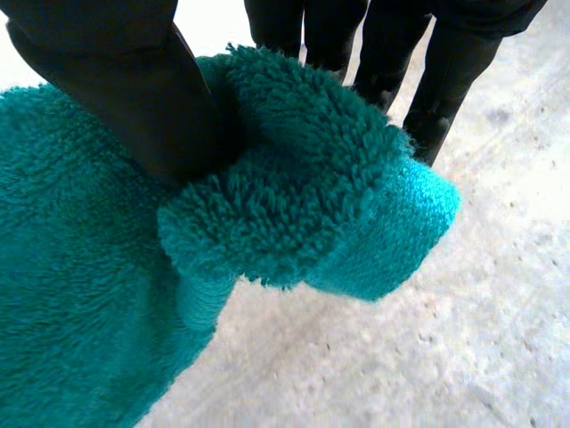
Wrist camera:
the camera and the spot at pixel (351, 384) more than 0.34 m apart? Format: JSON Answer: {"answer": true}
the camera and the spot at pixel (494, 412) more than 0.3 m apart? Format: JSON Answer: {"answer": true}
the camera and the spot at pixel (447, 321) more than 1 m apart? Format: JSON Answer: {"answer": false}
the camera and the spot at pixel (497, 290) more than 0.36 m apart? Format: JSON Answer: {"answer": true}
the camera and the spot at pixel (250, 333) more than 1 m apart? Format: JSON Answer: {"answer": false}
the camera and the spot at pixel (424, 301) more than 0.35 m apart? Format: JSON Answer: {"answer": true}
